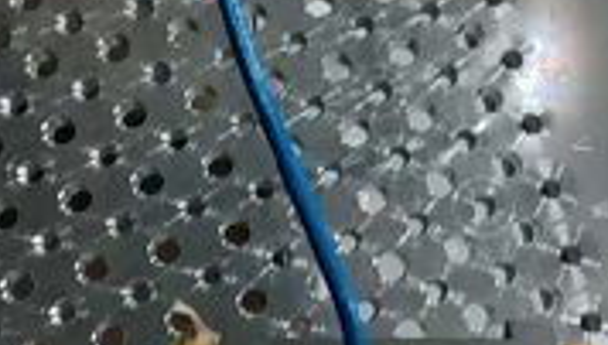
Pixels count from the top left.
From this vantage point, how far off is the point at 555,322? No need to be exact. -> The camera is 28 cm from the point at 555,322.
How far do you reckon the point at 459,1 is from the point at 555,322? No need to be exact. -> Best guess: 10 cm.
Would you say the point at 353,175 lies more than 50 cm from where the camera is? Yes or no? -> no
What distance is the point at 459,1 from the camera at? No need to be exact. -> 30 cm, roughly.
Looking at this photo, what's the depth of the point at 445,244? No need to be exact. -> Roughly 29 cm from the viewpoint.
